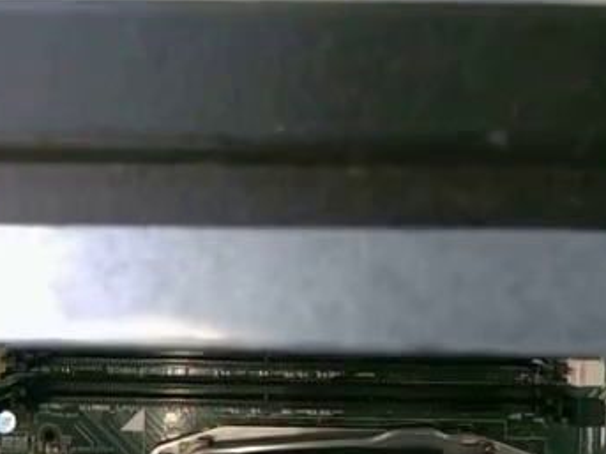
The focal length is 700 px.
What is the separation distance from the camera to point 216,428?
0.617 ft

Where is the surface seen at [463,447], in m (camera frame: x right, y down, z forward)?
(0.042, 0.057, 0.178)

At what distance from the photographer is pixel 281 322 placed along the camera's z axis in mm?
38

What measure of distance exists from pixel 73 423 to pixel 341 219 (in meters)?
0.175

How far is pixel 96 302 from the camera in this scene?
0.129ft

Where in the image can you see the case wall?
[373, 94]

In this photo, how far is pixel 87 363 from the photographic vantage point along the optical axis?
191 millimetres

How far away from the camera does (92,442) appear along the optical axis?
0.631 ft

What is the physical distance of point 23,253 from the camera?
4.0 centimetres

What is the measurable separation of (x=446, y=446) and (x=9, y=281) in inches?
6.22

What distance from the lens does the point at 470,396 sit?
7.10 inches

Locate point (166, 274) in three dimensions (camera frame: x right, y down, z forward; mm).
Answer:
(-7, 3, 39)

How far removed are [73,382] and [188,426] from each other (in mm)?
33

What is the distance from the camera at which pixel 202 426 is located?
189mm
